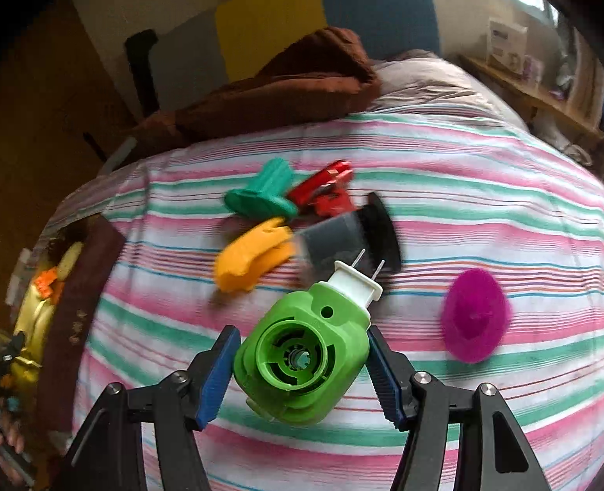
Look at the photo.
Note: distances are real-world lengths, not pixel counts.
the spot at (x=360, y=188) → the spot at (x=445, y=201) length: 9cm
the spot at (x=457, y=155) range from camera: 23cm
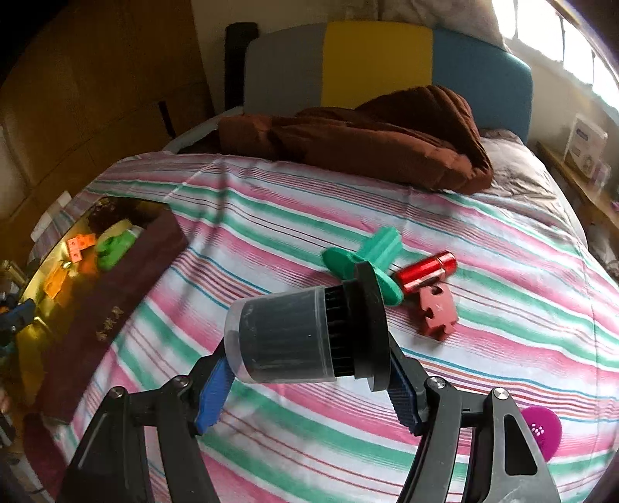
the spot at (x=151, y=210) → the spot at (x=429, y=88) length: 53cm
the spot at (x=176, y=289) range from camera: 21cm
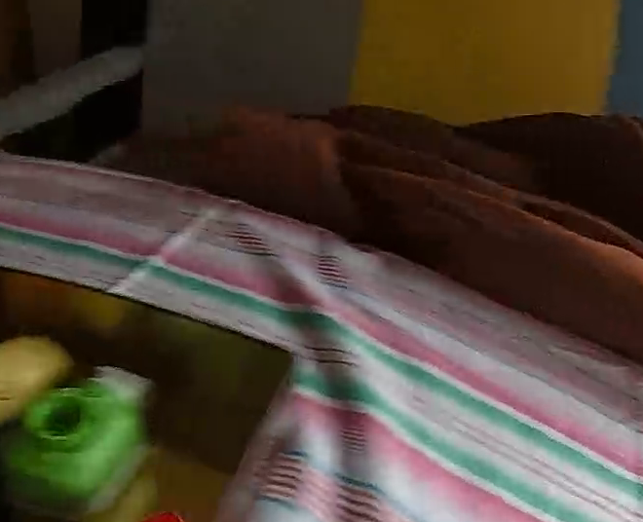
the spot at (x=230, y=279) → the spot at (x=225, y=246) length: 4cm
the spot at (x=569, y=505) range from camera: 29cm
